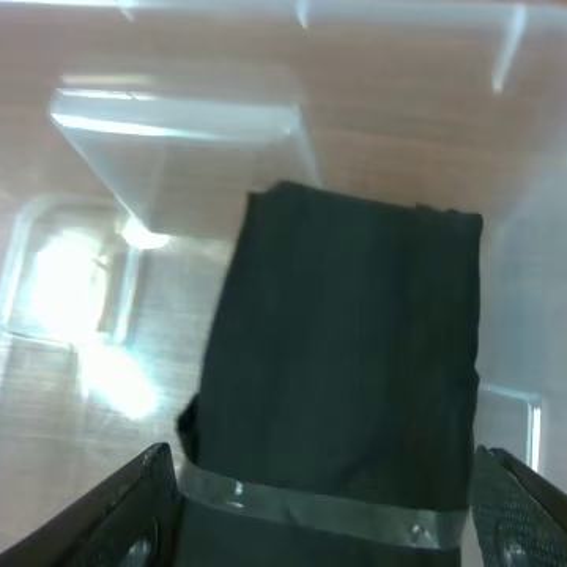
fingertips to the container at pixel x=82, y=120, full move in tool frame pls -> left: 9.1 cm, then up: 4.8 cm, then forward: 11.6 cm
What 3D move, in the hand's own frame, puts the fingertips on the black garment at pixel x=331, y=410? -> left: 0.2 cm, then down: 4.6 cm, then forward: 7.5 cm
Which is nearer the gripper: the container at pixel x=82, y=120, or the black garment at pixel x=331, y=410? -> black garment
